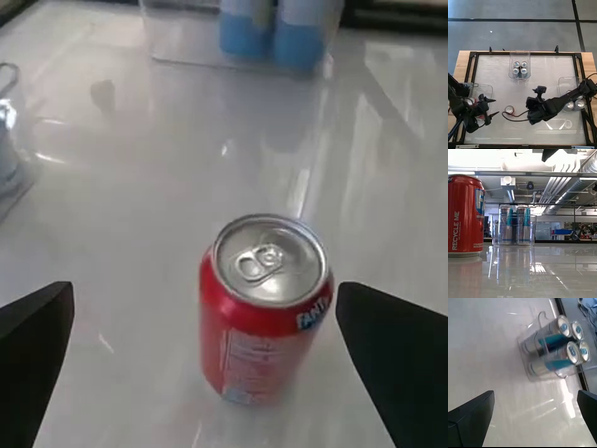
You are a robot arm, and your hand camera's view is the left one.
How far forward is the can located at (264, 310), measured from the fingertips along where the gripper points, in mm? Answer in a sentence.
Answer: The can located at (264, 310) lies ahead of the gripper tips, along the gripper axis, by 66 mm.
What's the sideways correction so the jaws line up with the can located at (264, 310), in mm? Answer in a sentence.
Answer: Measured sideways from the fingers, the position of the can located at (264, 310) is 30 mm to the right.
If I want the jaws centered on the can located at (264, 310) vertically in the wrist view, how far up or down do I go, in mm? Answer in a sentence.
Answer: For the arm to point straight at the can located at (264, 310), its up/down shift in the gripper's own frame is 42 mm down.
